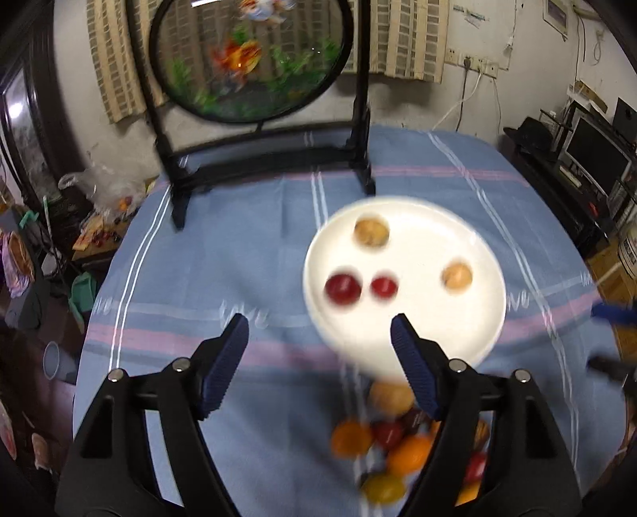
Q: Please tell me the depth of the black stand near (352, 156) as seen from the camera. Measure in millimeters. Return JSON.
A: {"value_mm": 417}
Q: Judging by the image, how wide do you think the dark red fruit near (343, 289) is in millimeters? Return JSON.
A: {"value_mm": 34}
Q: Can you tell me whether the white plate or the dark red fruit near (343, 289) is closer to the camera? Return JSON.
A: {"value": "dark red fruit"}
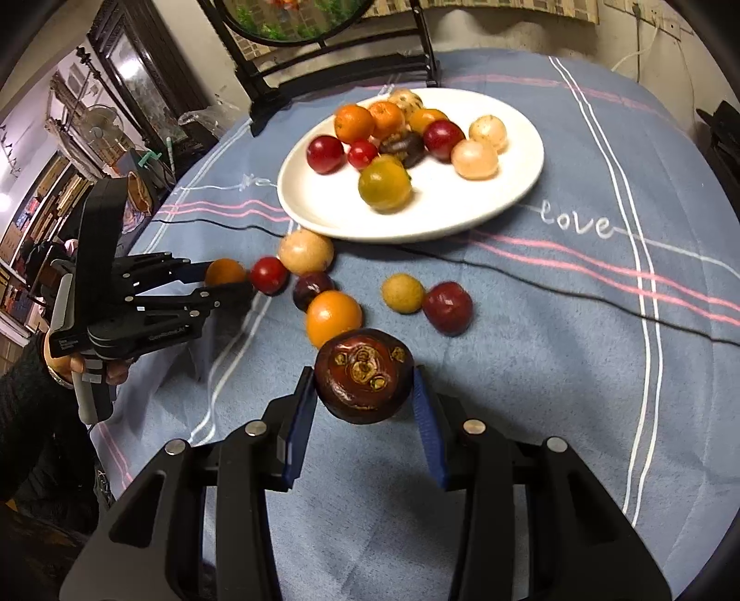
Q: Please tell me the depth of the white plate as seen from the camera. Measure in millimeters. Return JSON.
A: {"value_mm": 212}
Q: Judging by the image, how wide do you think the dark brown fruit near (363, 370) is in millimeters? Return JSON.
A: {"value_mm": 40}
Q: Can you tell me whether the dark brown fruit near (363, 370) or the orange fruit near (332, 314) is closer to the camera? Return JSON.
A: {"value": "dark brown fruit"}
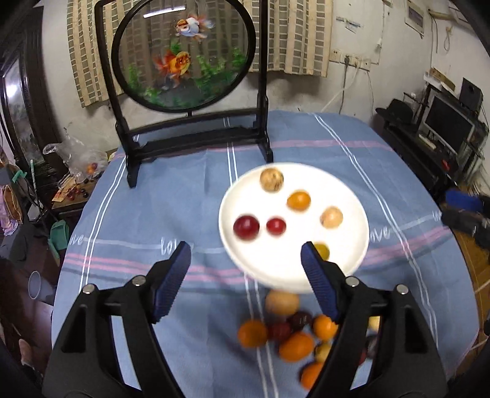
Q: Please tell me the depth of the speckled tan fruit near (279, 303) as seen from the camera. Measure in millimeters. Return JSON.
A: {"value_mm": 204}
Q: Judging by the image, how wide do you think the larger red fruit near (245, 227) is in millimeters? Return JSON.
A: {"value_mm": 38}
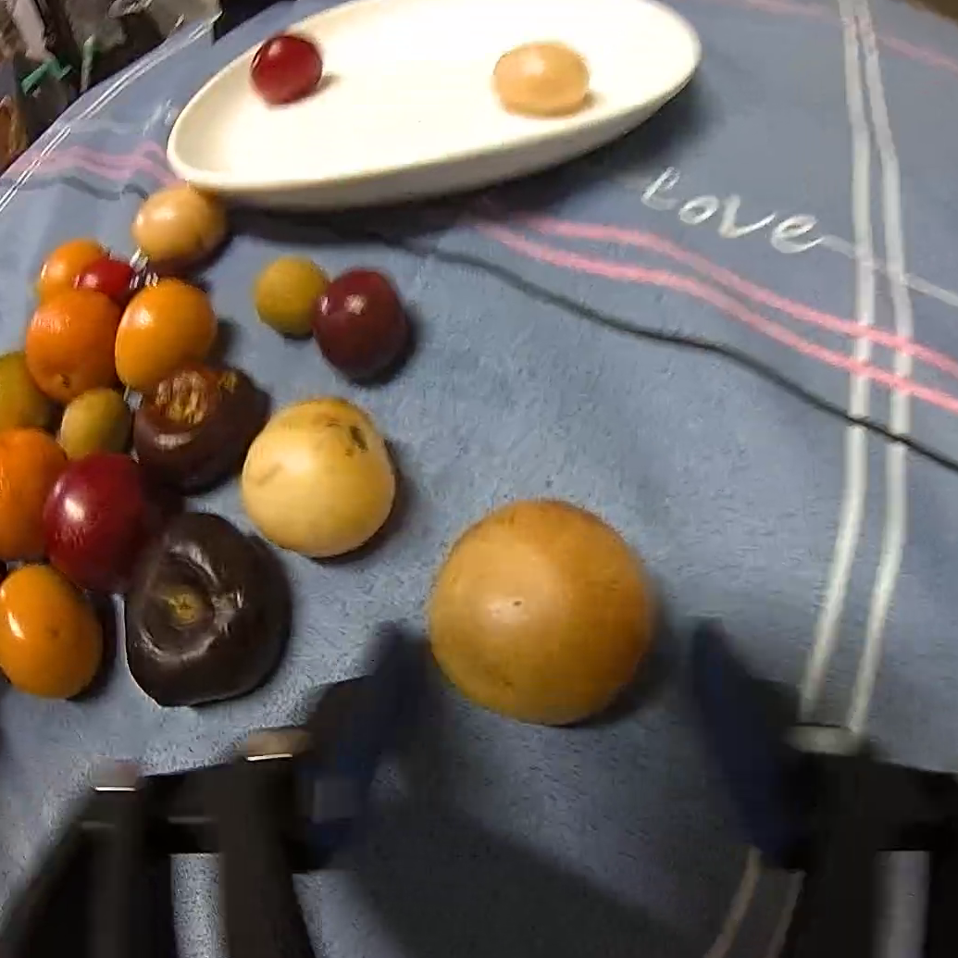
Q: Please tell me the depth of the red fruit near (289, 64) as seen from the camera. Measure in millimeters. Return JSON.
A: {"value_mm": 210}
Q: Judging by the image, how wide do you think the tan round fruit near (541, 599) is in millimeters? Return JSON.
A: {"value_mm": 41}
